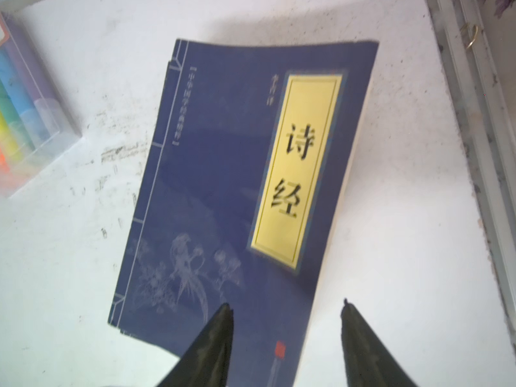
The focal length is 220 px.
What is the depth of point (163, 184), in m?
0.146
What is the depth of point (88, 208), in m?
0.189
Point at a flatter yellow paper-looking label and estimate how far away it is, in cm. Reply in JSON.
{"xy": [312, 92], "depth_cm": 11.0}
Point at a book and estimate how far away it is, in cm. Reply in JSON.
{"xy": [253, 140], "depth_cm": 12.3}
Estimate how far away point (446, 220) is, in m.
0.158
